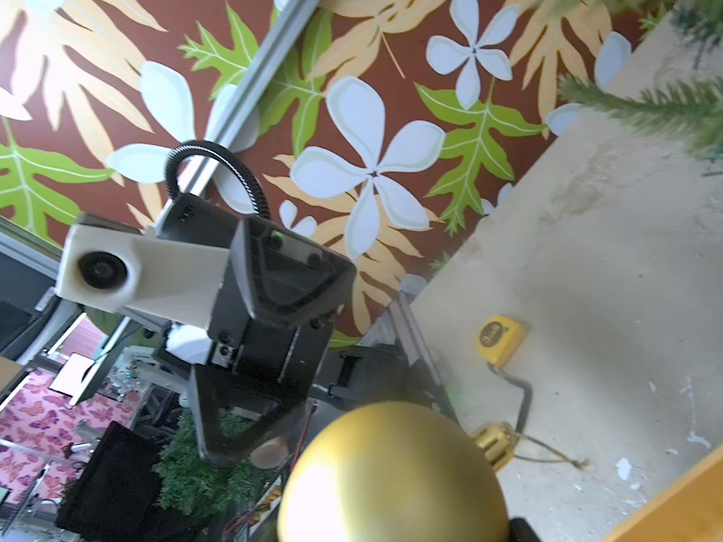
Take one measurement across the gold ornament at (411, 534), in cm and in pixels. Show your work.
True size ≈ 5.2 cm
Edges: (279, 534), (508, 534)
Size in the image = 508 − 279 = 229 px
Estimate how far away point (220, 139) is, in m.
0.557
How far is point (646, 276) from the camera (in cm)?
39.5
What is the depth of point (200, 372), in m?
0.210
